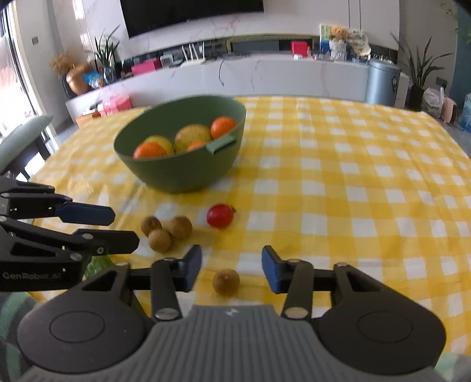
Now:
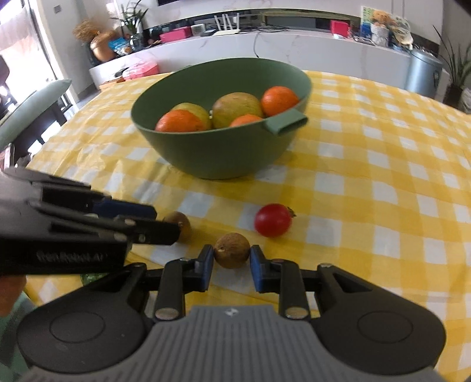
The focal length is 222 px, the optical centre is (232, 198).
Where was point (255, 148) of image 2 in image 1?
[202, 165]
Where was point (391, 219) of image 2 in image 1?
[319, 207]
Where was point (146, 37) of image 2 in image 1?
[118, 70]
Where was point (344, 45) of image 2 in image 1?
[304, 64]
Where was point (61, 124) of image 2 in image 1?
[45, 156]
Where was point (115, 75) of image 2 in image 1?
[90, 108]
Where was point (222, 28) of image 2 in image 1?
[189, 59]
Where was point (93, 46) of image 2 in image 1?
[68, 79]
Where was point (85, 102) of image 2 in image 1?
[65, 136]
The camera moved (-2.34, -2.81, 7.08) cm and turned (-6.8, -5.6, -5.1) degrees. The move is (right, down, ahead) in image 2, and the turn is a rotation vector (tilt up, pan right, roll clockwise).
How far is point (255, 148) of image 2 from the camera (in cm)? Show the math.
Same point in image 1: (202, 165)
Lens distortion: small
With the camera's turn undone = (202, 165) rotated by (6.8, 5.6, 5.1) degrees = (228, 136)
Disparity in x = 228 - 255 = -27 px
Pixels from centre = 228 - 232 = -4 px
Depth = (focal length × move right - pixels from centre × move ahead) / disparity = (222 × (-2.34) - (-4) × 7.08) / (-27) = (-519.48 - (-28.32)) / (-27) = -491.16 / (-27) = 18.2 cm
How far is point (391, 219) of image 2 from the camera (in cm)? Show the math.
Same point in image 1: (319, 207)
Lens distortion: too large to triangulate
Depth ≈ 17.1 cm
